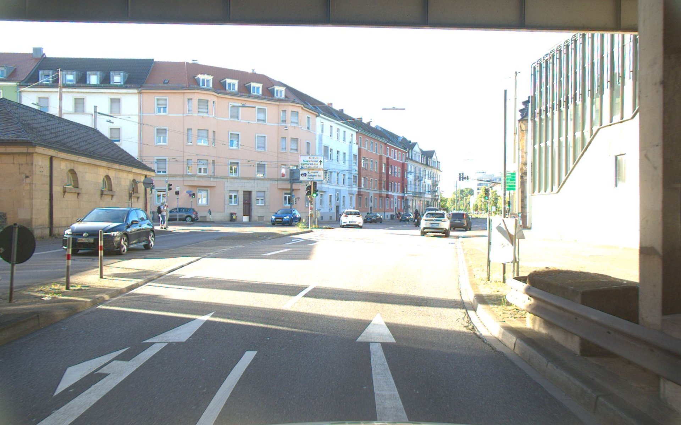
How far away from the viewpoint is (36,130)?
81.6 feet

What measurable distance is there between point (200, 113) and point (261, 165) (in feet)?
33.2

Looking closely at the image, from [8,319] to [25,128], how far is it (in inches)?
768

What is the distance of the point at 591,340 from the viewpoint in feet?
18.3

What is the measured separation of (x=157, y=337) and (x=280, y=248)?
14.4m

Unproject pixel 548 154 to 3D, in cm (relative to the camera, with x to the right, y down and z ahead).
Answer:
(1092, -281, 3095)

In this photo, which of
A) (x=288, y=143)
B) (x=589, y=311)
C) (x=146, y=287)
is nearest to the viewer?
(x=589, y=311)

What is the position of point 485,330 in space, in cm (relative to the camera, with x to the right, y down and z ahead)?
(177, 148, 729)

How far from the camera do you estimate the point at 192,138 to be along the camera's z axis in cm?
6705

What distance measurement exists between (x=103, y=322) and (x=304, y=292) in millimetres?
3627

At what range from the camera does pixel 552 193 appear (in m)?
30.6

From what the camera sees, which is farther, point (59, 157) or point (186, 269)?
point (59, 157)

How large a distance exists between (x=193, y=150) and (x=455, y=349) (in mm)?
64113

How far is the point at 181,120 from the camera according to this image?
67294mm

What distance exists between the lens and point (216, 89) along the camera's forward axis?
2778 inches

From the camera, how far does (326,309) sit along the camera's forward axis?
28.4ft

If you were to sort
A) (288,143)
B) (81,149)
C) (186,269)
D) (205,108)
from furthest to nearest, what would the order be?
1. (288,143)
2. (205,108)
3. (81,149)
4. (186,269)

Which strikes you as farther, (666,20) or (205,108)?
(205,108)

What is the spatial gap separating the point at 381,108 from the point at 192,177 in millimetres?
33699

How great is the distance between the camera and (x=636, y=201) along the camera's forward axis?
22494 mm

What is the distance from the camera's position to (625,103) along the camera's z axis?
23594 millimetres

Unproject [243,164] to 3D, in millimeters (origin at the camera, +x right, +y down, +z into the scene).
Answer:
(-12854, -5255, 71445)
